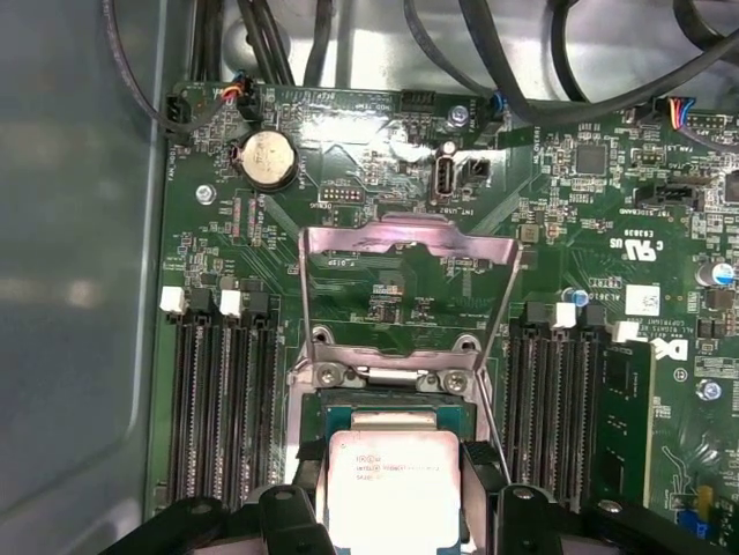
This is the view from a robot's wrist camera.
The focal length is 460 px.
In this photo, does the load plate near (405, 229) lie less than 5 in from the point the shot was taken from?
No

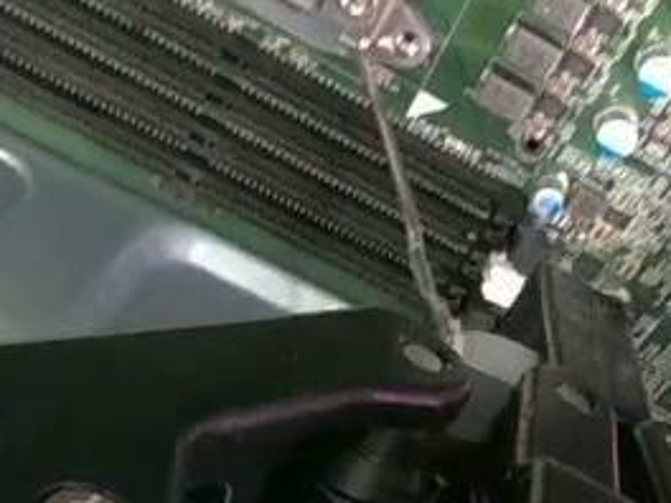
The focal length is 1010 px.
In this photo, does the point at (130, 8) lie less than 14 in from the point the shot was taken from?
Yes

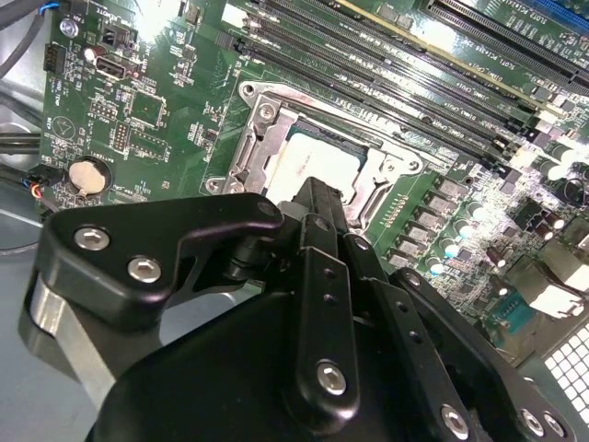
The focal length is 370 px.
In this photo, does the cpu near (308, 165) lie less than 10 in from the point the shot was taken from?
Yes

